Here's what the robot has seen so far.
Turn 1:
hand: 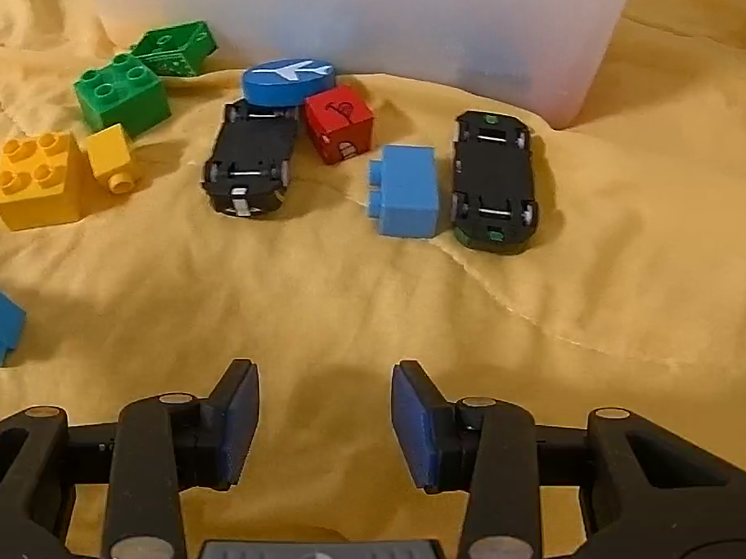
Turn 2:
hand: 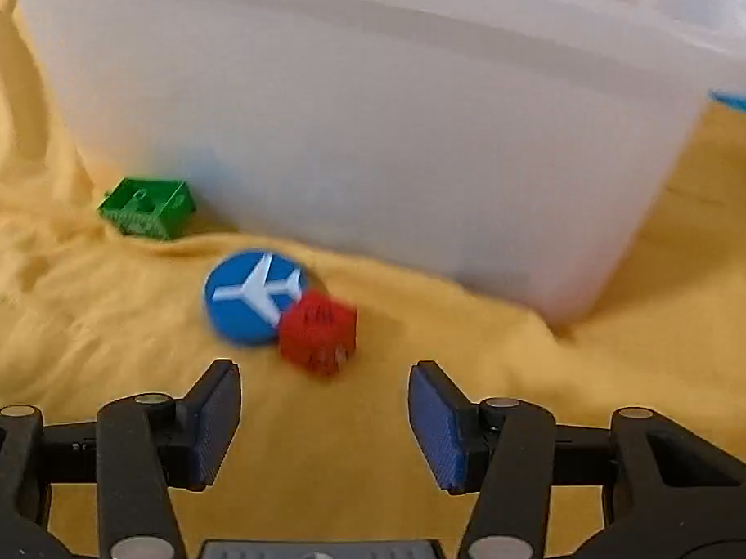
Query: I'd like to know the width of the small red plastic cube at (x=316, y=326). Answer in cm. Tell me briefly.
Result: Just about 2.8 cm.
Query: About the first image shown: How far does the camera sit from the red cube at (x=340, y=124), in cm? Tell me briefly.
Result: It's about 22.3 cm away.
